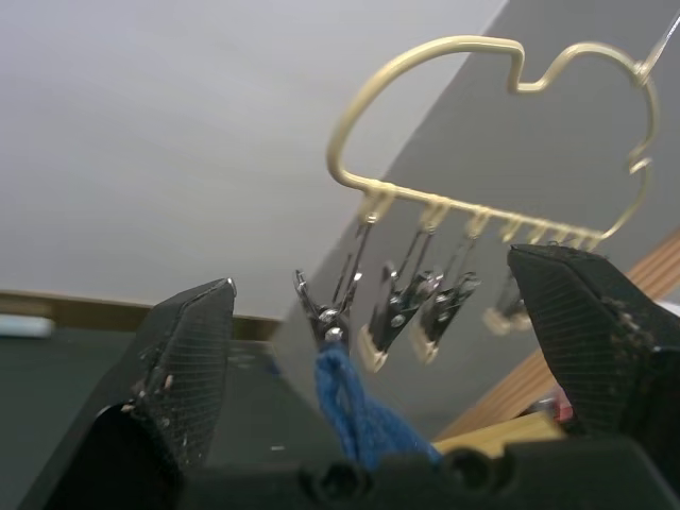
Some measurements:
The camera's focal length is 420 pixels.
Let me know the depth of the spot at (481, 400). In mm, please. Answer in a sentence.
The camera sees the spot at (481, 400) at a depth of 800 mm.

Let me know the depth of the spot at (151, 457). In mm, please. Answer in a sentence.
The camera sees the spot at (151, 457) at a depth of 64 mm.

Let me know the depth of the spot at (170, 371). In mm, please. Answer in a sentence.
The camera sees the spot at (170, 371) at a depth of 69 mm.

